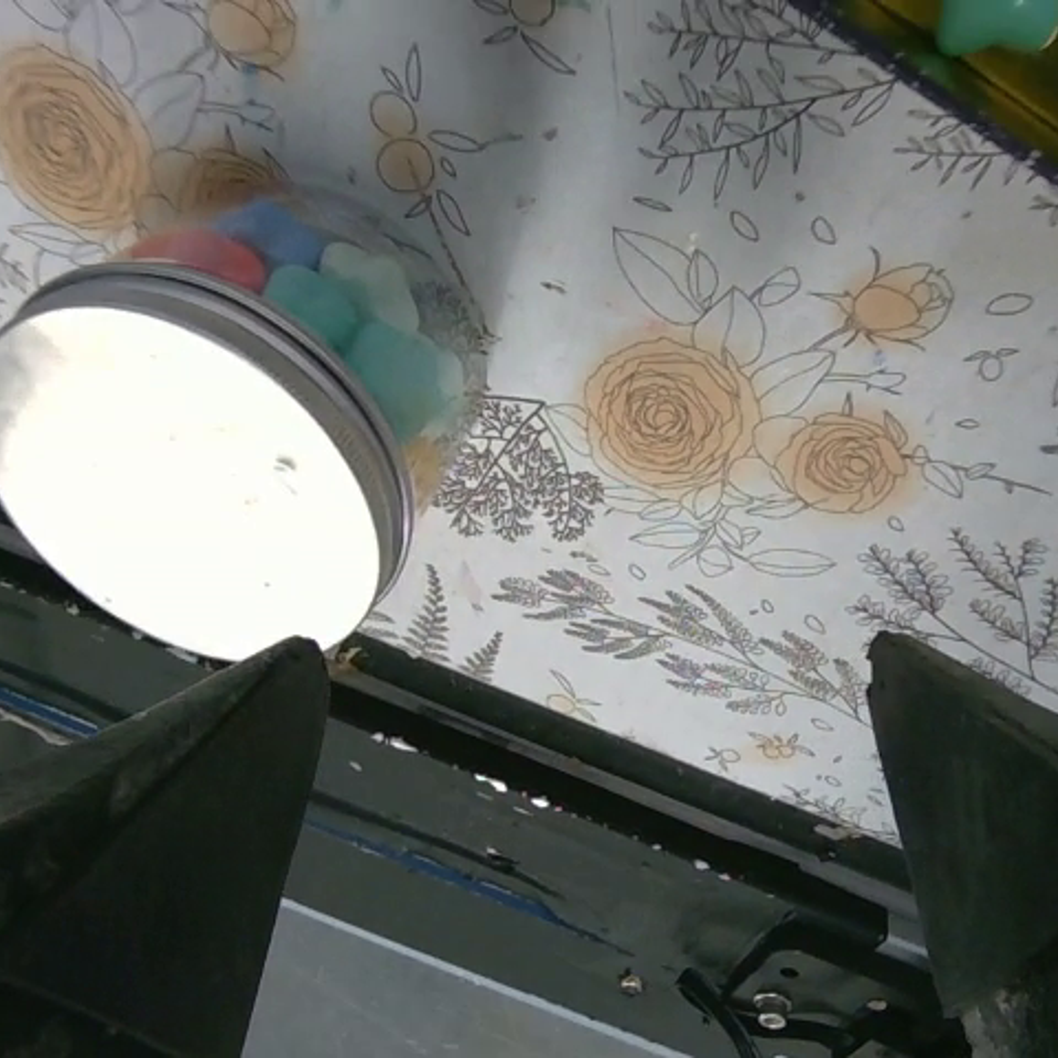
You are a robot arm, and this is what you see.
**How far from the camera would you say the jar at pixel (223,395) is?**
Estimated at 161 millimeters.

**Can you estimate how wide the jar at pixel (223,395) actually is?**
About 74 millimeters across.

